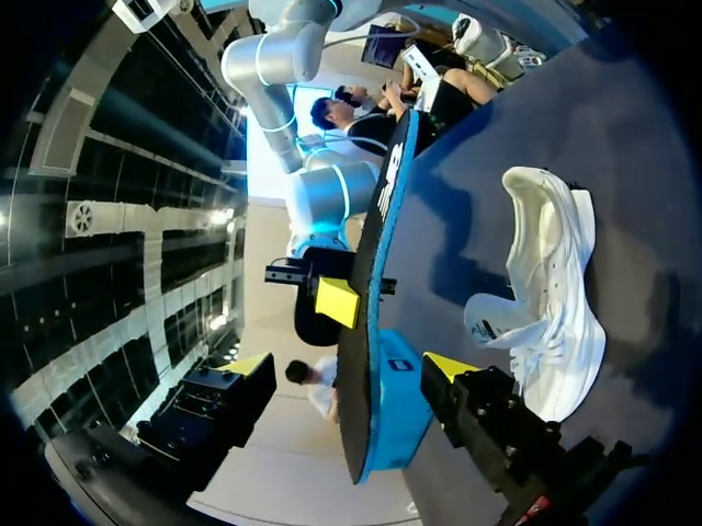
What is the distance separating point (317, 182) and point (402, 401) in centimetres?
44.7

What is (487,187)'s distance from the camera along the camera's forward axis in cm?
38.1

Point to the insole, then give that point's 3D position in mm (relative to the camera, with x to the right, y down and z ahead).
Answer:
(378, 251), at (14, -8, 106)

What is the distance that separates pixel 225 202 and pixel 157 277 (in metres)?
2.942

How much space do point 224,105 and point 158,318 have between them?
5.218 meters

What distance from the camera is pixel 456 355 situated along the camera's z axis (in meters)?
0.414

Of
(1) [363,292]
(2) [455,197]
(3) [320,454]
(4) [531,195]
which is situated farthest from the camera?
(3) [320,454]

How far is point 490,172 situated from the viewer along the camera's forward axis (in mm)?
369

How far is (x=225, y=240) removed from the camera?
5.895m

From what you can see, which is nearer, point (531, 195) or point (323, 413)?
point (531, 195)

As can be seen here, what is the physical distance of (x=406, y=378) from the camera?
45.6 centimetres

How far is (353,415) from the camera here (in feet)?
0.407

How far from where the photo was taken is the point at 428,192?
67.2 cm

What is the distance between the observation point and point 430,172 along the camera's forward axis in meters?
0.663

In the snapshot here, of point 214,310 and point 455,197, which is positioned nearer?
point 455,197

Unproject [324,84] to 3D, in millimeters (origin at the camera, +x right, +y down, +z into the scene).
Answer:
(-265, -1953, 1896)

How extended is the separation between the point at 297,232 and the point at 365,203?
0.426 ft

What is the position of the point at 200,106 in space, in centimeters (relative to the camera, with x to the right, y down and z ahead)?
(-322.8, -350.2, 332.6)
